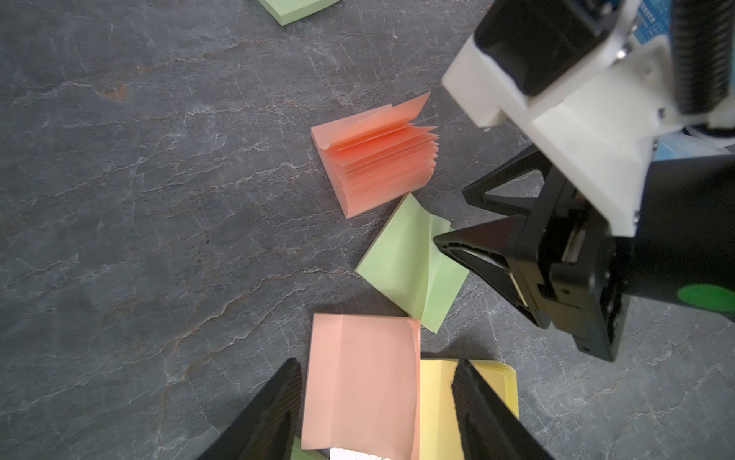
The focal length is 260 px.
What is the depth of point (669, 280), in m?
0.099
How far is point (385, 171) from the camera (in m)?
0.181
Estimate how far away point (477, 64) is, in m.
0.093
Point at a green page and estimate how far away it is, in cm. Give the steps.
Position in the image: (417, 276)
Edges: (380, 232), (459, 290)
Apparent size = √((459 − 380)² + (290 − 232)²) = 98 px
True size ≈ 8.1 cm
Depth = focal length × true size / apparent size = 260 × 8.1 / 98 = 21.5 cm
